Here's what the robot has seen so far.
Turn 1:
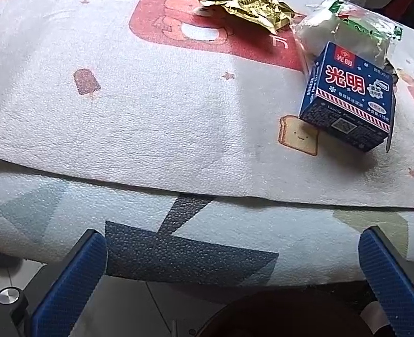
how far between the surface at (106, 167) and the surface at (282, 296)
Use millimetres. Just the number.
272
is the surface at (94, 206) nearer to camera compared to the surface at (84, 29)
yes
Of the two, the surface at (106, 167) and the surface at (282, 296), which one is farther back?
surface at (282, 296)
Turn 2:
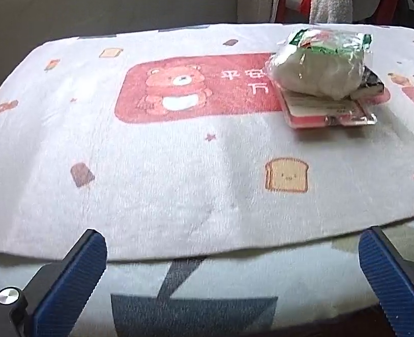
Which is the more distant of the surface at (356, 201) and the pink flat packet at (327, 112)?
pink flat packet at (327, 112)
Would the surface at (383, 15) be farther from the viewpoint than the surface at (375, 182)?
yes
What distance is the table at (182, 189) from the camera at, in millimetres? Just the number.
280
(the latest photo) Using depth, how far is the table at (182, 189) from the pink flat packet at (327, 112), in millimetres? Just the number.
184
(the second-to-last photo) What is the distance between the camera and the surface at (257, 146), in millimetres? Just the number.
260
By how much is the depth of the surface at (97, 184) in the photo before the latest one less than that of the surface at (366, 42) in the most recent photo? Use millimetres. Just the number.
101
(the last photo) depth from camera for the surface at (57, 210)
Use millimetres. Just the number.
266
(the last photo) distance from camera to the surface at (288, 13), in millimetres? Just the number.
1097
